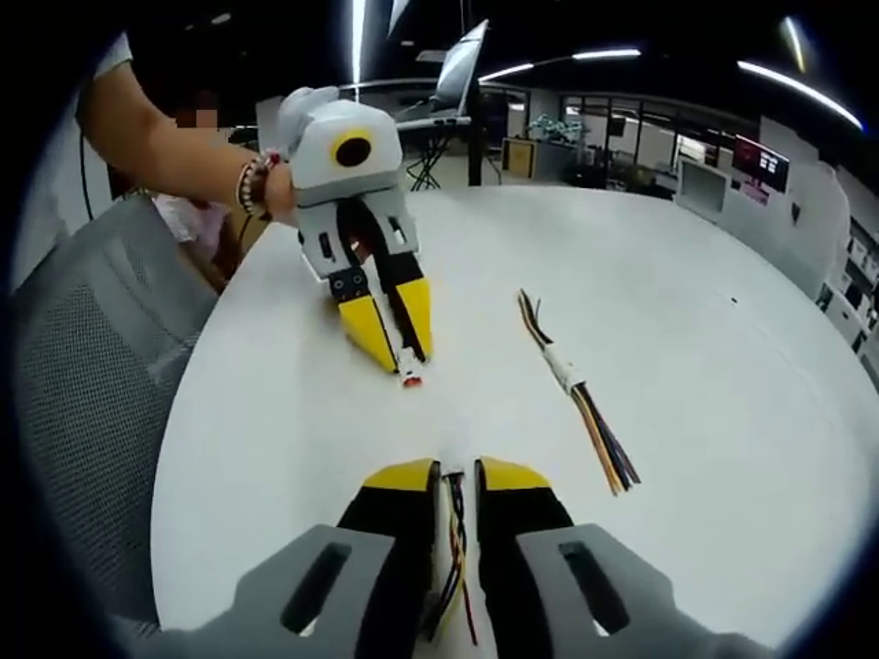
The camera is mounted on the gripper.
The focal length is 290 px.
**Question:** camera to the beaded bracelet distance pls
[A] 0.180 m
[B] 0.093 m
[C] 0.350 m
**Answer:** [A]

